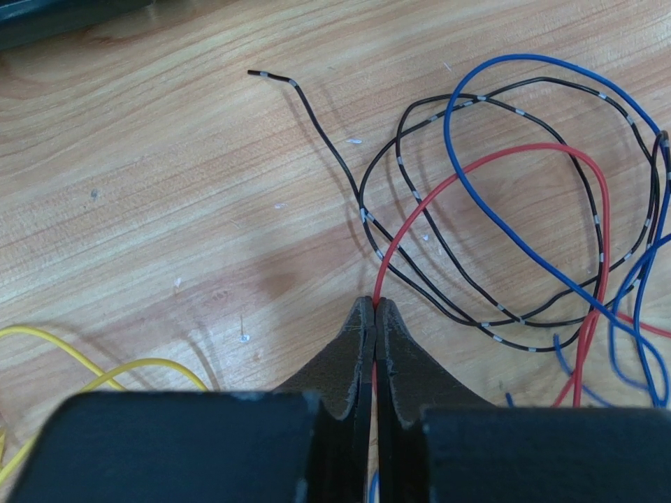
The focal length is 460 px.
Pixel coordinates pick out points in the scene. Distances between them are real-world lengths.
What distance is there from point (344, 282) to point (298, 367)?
0.03 metres

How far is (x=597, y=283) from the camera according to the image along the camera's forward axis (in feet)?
0.52

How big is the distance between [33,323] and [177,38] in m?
0.10

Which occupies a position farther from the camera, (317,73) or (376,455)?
(317,73)

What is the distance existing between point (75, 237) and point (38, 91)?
0.05m

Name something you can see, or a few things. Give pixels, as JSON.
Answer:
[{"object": "red cable", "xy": [512, 149]}, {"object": "black cable", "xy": [343, 162]}, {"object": "yellow cable", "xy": [24, 329]}]

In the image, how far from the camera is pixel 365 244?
0.15 metres

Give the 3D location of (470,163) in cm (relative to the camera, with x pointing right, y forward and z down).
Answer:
(4.7, 15.5, -3.1)

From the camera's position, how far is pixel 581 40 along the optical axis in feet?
0.52

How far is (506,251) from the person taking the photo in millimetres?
156

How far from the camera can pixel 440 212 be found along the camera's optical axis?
0.509 ft

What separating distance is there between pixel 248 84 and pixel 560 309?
5.25 inches

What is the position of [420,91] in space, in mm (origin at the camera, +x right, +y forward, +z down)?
(29, 154, -55)

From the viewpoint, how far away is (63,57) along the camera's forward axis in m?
0.15

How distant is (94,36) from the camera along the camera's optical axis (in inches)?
5.85

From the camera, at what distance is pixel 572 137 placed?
15.7 centimetres

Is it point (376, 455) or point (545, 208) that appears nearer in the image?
point (376, 455)
